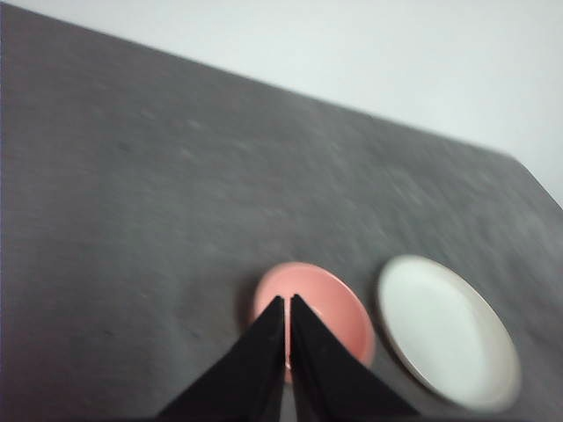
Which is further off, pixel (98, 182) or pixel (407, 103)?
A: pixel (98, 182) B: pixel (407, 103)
B
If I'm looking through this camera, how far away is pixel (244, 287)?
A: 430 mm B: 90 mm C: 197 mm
A
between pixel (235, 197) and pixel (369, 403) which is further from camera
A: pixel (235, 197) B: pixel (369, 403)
A
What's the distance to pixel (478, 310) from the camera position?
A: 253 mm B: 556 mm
B
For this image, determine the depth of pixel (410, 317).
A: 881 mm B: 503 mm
B
